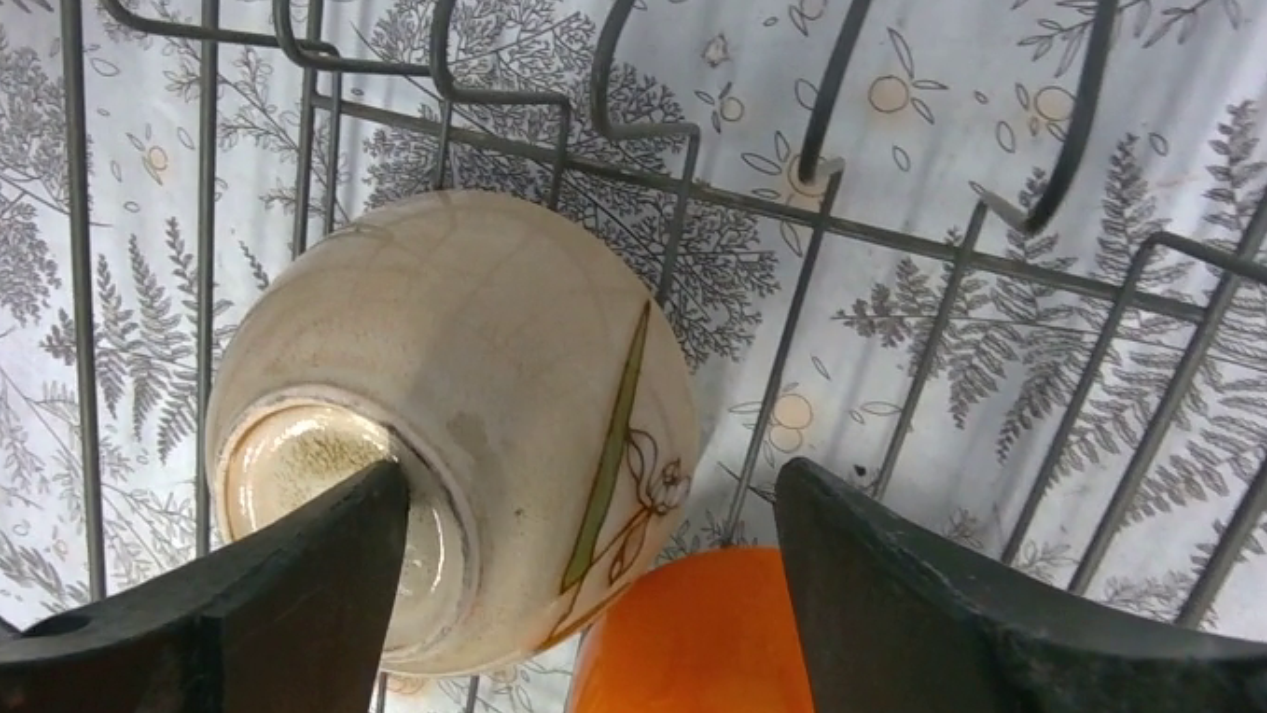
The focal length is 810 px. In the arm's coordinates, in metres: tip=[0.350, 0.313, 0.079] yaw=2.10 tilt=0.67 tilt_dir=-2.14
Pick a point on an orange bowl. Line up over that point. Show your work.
Orange bowl: pixel (702, 684)
Going straight down, the gripper lands at: (605, 458)
Offset right in the image: about 0.018 m
Offset up in the image: about -0.058 m
Image right, in the arm's axes = (cos(yaw), sin(yaw)) = (cos(2.10), sin(2.10)) = (-0.505, 0.863)
Image up, in the arm's axes = (-sin(yaw), cos(yaw)) = (-0.863, -0.505)
Move = offset right * image right + offset up * image up = 0.018 * (-0.505, 0.863) + (-0.058) * (-0.863, -0.505) = (0.041, 0.045) m
Target = tip + move = (0.350, 0.313) + (0.041, 0.045) = (0.391, 0.358) m
Length of the move = sqrt(0.041^2 + 0.045^2) = 0.061 m
Lined up to begin with (within 0.02 m)? 0.061 >= 0.02, so no
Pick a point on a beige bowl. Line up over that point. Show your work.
Beige bowl: pixel (506, 368)
Going straight down, the gripper lands at: (605, 458)
Offset right in the image: about -0.017 m
Offset up in the image: about 0.018 m
Image right, in the arm's axes = (cos(yaw), sin(yaw)) = (cos(2.10), sin(2.10)) = (-0.505, 0.863)
Image up, in the arm's axes = (-sin(yaw), cos(yaw)) = (-0.863, -0.505)
Move = offset right * image right + offset up * image up = -0.017 * (-0.505, 0.863) + 0.018 * (-0.863, -0.505) = (-0.007, -0.024) m
Target = tip + move = (0.350, 0.313) + (-0.007, -0.024) = (0.343, 0.289) m
Length of the move = sqrt((-0.007)^2 + (-0.024)^2) = 0.025 m
Lined up to begin with (within 0.02 m)? 0.025 >= 0.02, so no
